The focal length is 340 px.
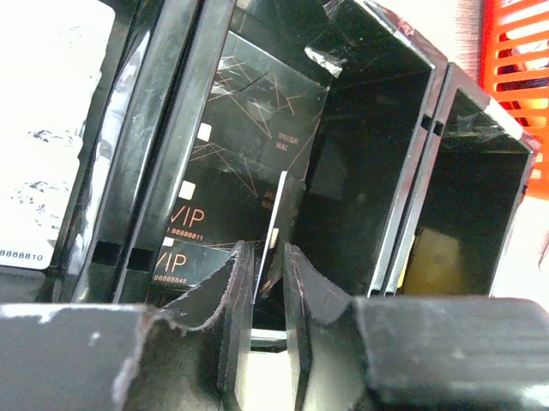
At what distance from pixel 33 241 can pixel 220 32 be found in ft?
0.393

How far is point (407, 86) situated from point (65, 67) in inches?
6.20

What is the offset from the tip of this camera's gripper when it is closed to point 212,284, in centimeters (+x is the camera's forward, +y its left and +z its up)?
(-5.7, 1.4, -0.3)

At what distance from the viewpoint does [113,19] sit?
0.148 meters

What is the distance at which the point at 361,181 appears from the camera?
179mm

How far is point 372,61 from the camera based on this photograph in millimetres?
169

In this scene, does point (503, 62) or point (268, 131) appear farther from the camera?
point (503, 62)

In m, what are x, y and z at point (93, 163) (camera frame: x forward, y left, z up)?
(0.137, 0.074, 0.018)

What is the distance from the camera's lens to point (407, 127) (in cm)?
16.4

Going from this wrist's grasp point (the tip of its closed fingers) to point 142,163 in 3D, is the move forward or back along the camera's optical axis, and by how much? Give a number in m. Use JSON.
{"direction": "back", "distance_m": 0.050}

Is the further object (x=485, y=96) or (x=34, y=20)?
(x=485, y=96)

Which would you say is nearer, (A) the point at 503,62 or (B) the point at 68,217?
(B) the point at 68,217

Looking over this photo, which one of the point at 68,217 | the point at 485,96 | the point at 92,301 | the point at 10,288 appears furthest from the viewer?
the point at 485,96

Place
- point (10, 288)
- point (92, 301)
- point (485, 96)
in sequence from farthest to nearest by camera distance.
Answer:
point (485, 96) > point (10, 288) > point (92, 301)

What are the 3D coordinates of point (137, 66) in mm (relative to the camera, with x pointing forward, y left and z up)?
(100, 41, 42)

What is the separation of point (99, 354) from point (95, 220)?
7.7 cm

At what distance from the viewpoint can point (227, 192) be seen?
0.622 ft

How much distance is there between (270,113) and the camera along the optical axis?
0.198 metres

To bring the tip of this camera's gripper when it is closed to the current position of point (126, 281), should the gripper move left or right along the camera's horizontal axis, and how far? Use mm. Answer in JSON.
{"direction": "left", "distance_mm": 42}

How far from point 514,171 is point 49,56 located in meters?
0.276

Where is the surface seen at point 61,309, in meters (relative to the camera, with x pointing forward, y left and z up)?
(0.033, 0.021, -0.010)

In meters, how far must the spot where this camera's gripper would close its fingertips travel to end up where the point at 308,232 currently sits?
0.059

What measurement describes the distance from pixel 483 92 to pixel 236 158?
0.141 metres

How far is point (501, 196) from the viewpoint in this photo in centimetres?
23.4

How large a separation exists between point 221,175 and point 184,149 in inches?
3.23

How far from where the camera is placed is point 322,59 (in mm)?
183

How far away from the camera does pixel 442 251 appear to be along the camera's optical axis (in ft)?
0.848
